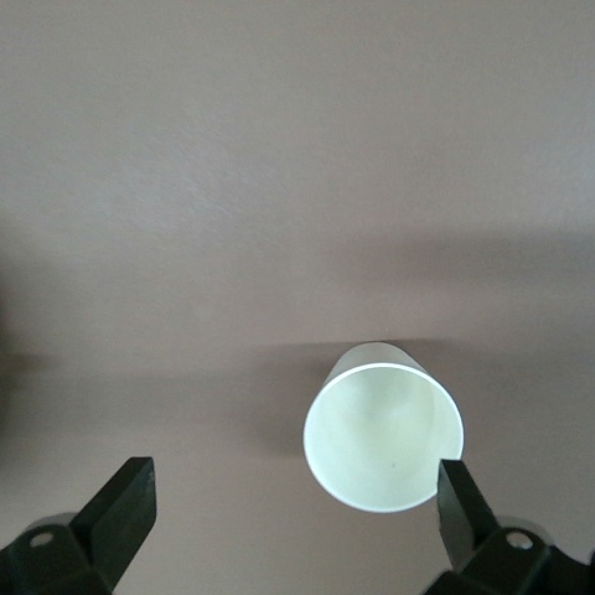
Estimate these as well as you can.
Based on this wrist cam shot, is the cup seen at 382,428 left of where the TCP is now?
A. Yes B. No
B

Work out how far the cup seen at 382,428 is from the camera's viewpoint.
A. 6.0 inches B. 11.9 inches C. 23.9 inches D. 3.0 inches
B

